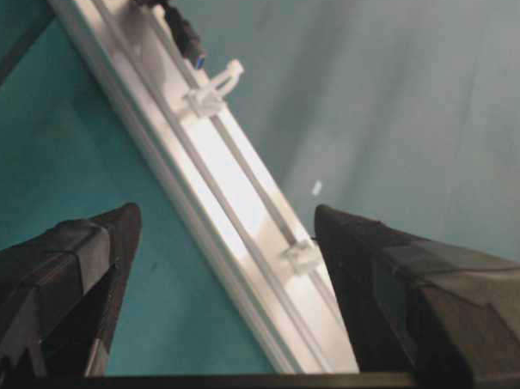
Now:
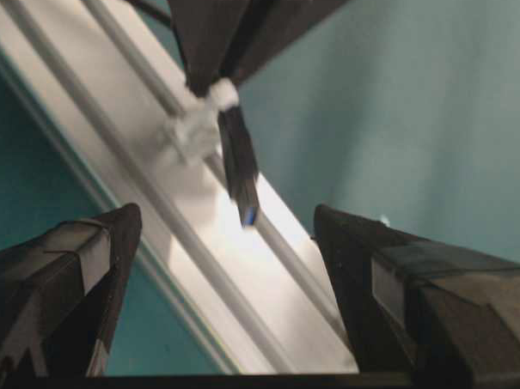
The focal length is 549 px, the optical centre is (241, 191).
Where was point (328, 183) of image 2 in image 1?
[287, 155]
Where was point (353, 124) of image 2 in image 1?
[308, 121]
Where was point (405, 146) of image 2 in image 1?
[341, 140]
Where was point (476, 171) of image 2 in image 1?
[388, 164]
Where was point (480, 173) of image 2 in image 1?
[391, 166]
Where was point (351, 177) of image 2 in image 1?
[302, 154]
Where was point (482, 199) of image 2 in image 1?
[390, 183]
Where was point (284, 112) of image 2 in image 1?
[263, 106]
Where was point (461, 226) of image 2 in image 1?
[373, 197]
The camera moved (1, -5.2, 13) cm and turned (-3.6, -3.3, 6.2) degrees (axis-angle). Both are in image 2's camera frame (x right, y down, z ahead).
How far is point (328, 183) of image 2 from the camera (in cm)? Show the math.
Match in image 1: (287, 155)
Lens distortion: small
Corrected for the turn = (287, 155) rotated by (3.6, 3.3, -6.2) degrees = (313, 113)
Parallax in y = 113 - 183 = -70 px
Pixels from centre = 113 - 191 = -78 px
Depth = (focal length · move down - pixels from centre · move ahead) / parallax = (549 · (-5.2) - (-78) · 13) / (-70) = (-2854.8 - (-1014)) / (-70) = -1840.8 / (-70) = 26.3 cm
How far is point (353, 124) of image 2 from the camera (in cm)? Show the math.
Match in image 1: (308, 121)
Lens distortion: small
Corrected for the turn = (308, 121) rotated by (3.6, 3.3, -6.2) degrees = (331, 76)
Parallax in y = 76 - 124 = -48 px
Pixels from centre = 76 - 191 = -115 px
Depth = (focal length · move down - pixels from centre · move ahead) / parallax = (549 · (-5.2) - (-115) · 13) / (-48) = (-2854.8 - (-1495)) / (-48) = -1359.8 / (-48) = 28.3 cm
